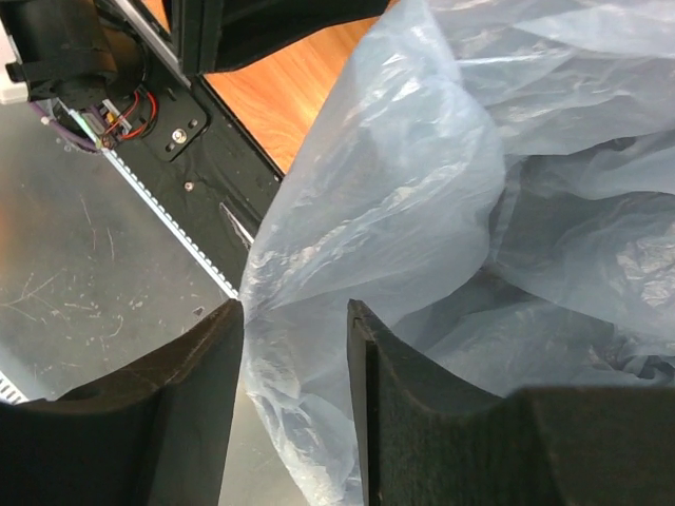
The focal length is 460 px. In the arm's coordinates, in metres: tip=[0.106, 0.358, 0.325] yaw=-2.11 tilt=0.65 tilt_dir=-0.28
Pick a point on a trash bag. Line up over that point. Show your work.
Trash bag: at (488, 89)
Where the gripper would land: (295, 308)
Gap right in the picture ~ 0.055 m
Gap up in the picture ~ 0.067 m
Picture right, in the arm's axes = (cos(yaw), sin(yaw)) = (cos(-2.11), sin(-2.11)) = (-0.513, -0.858)
Picture up, in the arm's axes = (-sin(yaw), cos(yaw)) = (0.858, -0.513)
Move = gap right * picture right + gap up * picture up = 0.055 * (-0.513, -0.858) + 0.067 * (0.858, -0.513) = (0.029, -0.082) m
Target = tip + move = (0.106, 0.358) + (0.029, -0.082) = (0.135, 0.276) m
Length of the move = sqrt(0.029**2 + (-0.082)**2) = 0.087 m
Lined up before the move (within 0.02 m)? 0.087 >= 0.02, so no
